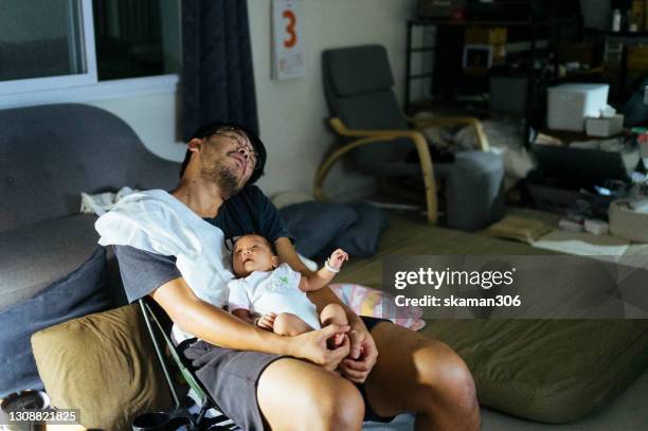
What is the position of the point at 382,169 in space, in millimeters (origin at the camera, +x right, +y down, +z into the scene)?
(352, -273, 4691)

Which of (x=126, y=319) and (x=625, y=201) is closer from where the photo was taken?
(x=126, y=319)

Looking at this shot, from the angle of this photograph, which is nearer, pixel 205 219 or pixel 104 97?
pixel 205 219

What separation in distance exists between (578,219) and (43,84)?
9.24 ft

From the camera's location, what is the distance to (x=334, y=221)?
366 centimetres

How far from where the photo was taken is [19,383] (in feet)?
7.57

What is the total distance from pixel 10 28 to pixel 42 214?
822 mm

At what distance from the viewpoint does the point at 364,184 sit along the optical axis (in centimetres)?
532

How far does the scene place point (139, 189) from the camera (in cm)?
329

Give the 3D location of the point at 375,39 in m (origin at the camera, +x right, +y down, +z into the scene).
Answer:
(0.34, -1.16, 5.19)

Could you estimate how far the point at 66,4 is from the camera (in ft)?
11.3

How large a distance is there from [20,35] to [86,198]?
30.6 inches

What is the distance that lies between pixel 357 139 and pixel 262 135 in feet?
2.30

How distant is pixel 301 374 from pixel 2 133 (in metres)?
1.87

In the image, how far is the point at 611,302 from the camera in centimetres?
306

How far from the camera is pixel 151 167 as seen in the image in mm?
3381

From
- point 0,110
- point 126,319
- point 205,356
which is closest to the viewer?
point 205,356

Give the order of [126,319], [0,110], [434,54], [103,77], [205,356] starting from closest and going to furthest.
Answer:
[205,356] < [126,319] < [0,110] < [103,77] < [434,54]

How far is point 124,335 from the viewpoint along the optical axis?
7.43 ft

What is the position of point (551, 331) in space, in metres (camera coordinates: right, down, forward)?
(0.82, 0.42, 2.82)

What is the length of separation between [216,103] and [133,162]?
0.66 metres

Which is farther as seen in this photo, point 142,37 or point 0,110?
point 142,37

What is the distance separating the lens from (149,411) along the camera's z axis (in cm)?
221
